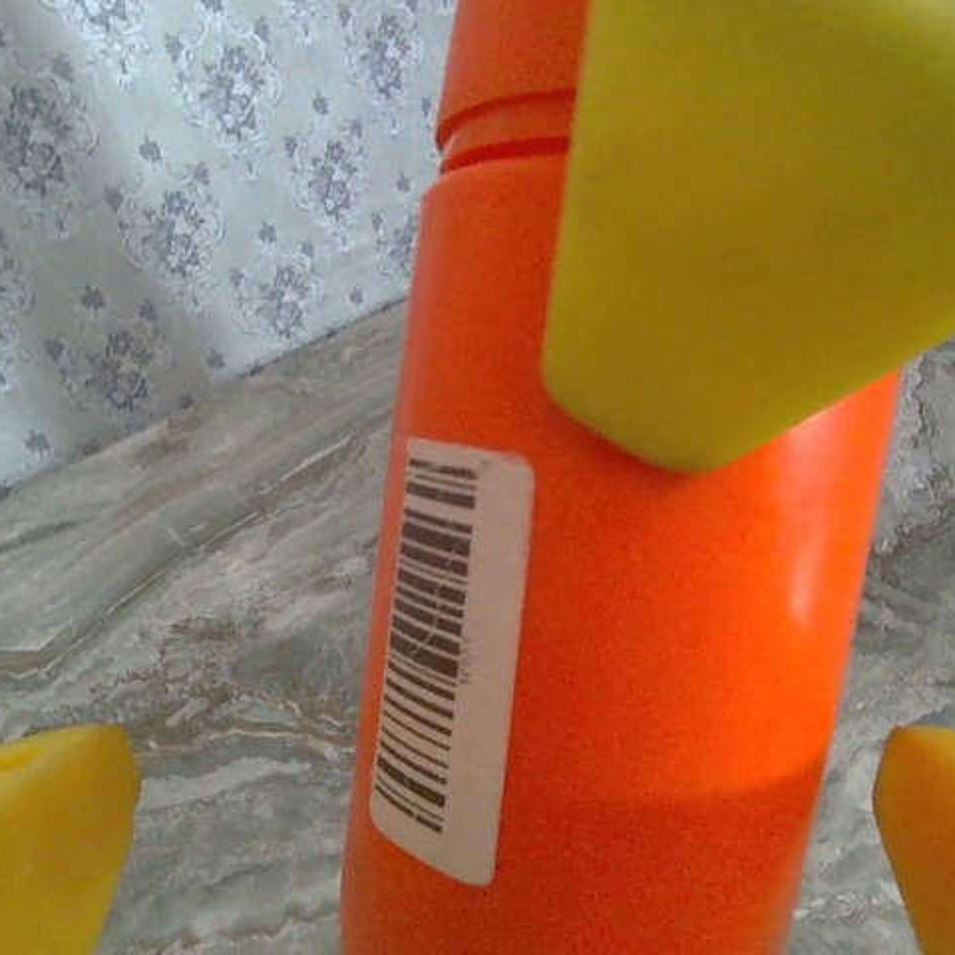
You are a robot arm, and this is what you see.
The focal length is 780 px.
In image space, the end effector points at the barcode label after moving up.
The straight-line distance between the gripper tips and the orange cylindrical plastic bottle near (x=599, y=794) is 3 centimetres.
